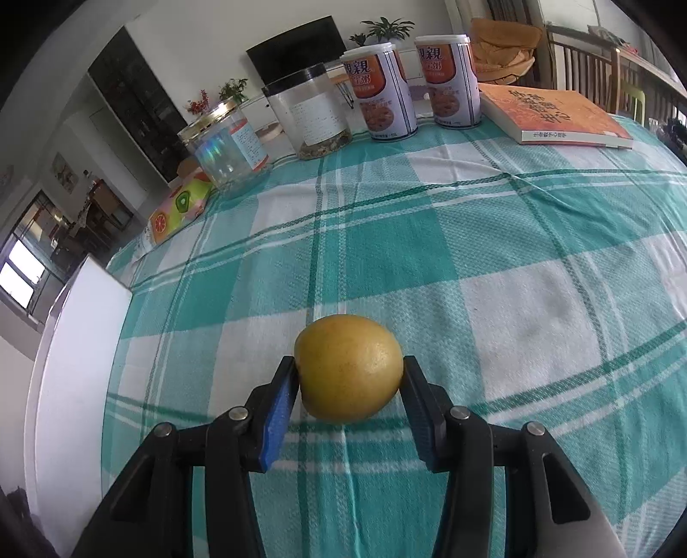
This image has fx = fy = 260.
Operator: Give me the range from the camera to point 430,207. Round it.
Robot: Around 19 centimetres.
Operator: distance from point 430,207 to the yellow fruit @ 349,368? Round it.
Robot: Around 15 centimetres.
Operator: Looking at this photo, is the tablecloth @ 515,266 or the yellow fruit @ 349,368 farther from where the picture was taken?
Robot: The tablecloth.
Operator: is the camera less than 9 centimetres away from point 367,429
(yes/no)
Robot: No.
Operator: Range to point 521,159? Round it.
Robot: Around 19 centimetres.
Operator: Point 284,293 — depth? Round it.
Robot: Around 19 centimetres.
